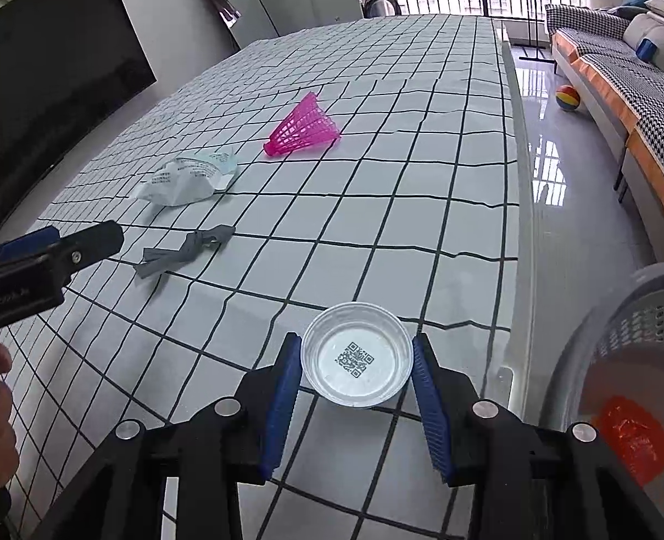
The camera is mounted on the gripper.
I'd like the distance from the camera to the table @ (409, 200). Round it. Not visible? Then just say 'N/A'.
around 22 centimeters
What's the depth to point (385, 34)? Round it.
around 60 centimeters
How far is point (347, 228) from where the picture was taken? Round it.
around 22 centimeters
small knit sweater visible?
no
